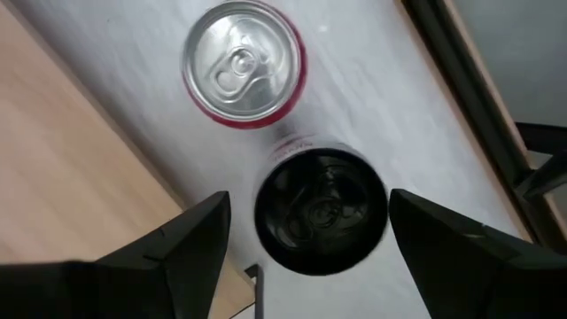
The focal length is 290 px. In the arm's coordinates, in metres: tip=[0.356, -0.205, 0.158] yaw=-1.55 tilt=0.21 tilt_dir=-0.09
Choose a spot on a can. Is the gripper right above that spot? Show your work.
Can: at (244, 58)
Going straight down, the gripper lands at: (311, 204)
Offset right in the image: about -0.029 m
Offset up in the image: about 0.061 m
Image right, in the arm's axes = (cos(yaw), sin(yaw)) = (cos(-1.55), sin(-1.55)) = (0.021, -1.000)
Image up, in the arm's axes = (-sin(yaw), cos(yaw)) = (1.000, 0.021)
Move = offset right * image right + offset up * image up = -0.029 * (0.021, -1.000) + 0.061 * (1.000, 0.021) = (0.060, 0.030) m
New position = tip + move = (0.356, -0.205) + (0.060, 0.030) = (0.416, -0.175) m
Length of the move = sqrt(0.060^2 + 0.030^2) = 0.067 m
Lined up (within 0.02 m)? 0.067 >= 0.02, so no
